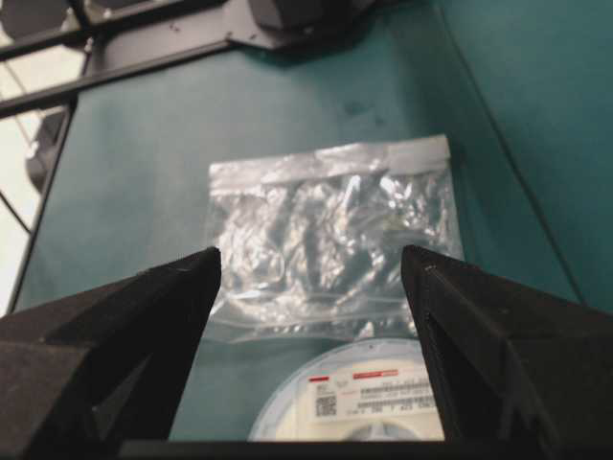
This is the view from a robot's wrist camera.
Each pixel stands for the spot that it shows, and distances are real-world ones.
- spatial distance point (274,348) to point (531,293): 368 mm
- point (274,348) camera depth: 461 mm
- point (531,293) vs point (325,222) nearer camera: point (531,293)
